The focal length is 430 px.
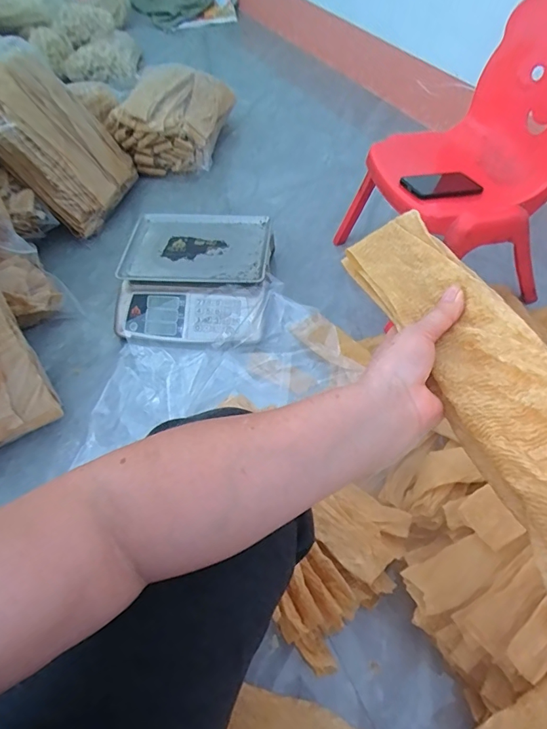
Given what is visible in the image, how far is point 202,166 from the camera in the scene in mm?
1380

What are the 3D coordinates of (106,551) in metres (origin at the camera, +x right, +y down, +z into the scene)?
(-0.100, 0.112, 0.260)

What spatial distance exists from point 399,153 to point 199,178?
684mm

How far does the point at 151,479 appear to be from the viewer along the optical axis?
0.27 metres

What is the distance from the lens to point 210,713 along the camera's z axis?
33.5cm

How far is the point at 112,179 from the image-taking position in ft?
3.96

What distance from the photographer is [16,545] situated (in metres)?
0.22

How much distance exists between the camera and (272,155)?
1.46 meters

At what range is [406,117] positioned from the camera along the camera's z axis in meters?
1.65

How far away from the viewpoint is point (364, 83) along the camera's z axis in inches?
69.03

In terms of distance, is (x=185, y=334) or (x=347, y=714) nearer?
(x=347, y=714)

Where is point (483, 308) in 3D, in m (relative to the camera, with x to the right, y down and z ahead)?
(0.164, -0.044, 0.340)

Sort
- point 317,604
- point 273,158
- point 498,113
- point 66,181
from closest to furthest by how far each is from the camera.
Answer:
point 317,604, point 498,113, point 66,181, point 273,158

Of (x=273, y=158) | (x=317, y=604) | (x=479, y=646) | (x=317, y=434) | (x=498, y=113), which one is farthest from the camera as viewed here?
(x=273, y=158)

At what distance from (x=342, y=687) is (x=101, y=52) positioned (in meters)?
2.22

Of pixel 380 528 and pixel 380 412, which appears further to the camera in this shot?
pixel 380 528

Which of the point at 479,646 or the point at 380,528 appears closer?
the point at 479,646

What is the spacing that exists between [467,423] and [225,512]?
0.592 feet

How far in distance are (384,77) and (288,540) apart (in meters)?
1.83

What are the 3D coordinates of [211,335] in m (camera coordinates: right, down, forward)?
(-0.139, -0.064, 0.976)

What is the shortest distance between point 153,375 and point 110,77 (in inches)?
63.47

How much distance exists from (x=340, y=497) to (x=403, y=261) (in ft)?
1.42

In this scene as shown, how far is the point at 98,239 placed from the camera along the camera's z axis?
123.0 cm
